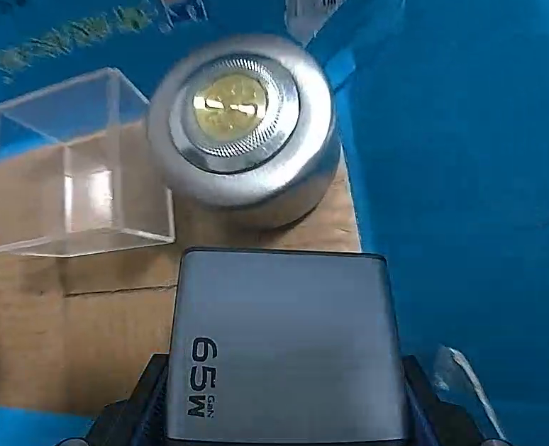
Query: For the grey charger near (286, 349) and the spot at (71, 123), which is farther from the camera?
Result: The spot at (71, 123).
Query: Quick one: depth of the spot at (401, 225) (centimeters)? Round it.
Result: Approximately 17 centimeters.
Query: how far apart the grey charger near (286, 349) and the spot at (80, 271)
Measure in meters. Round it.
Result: Approximately 0.16 meters.
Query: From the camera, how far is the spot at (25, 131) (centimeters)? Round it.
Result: Approximately 21 centimeters.
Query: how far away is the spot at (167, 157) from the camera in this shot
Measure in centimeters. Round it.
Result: Approximately 15 centimeters.
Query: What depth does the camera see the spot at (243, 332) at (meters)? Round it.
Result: Approximately 0.09 meters.
